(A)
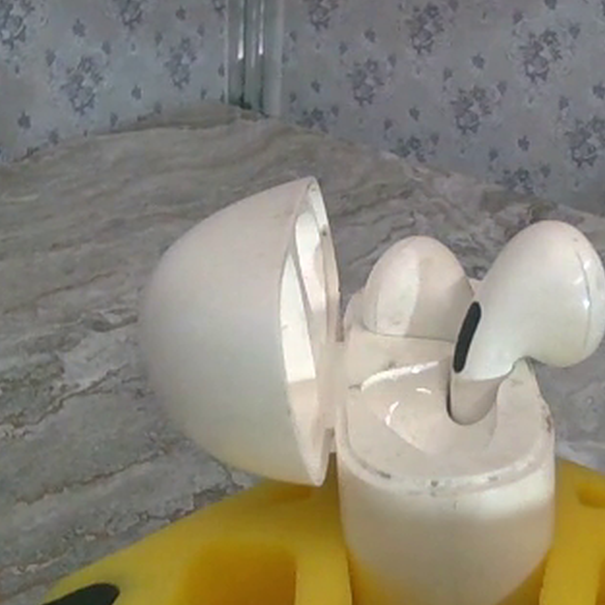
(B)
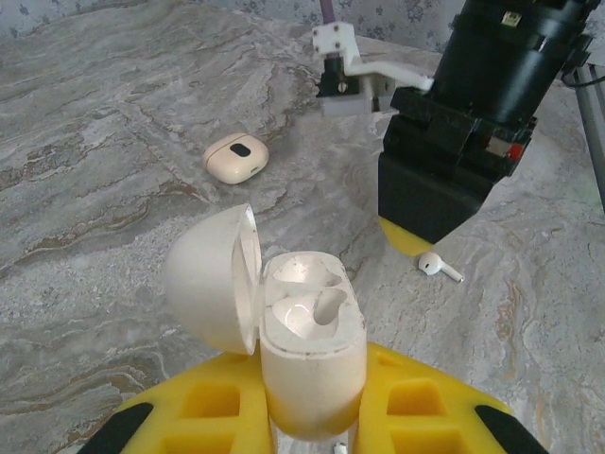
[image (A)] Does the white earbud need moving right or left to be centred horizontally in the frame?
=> left
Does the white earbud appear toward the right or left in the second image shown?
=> right
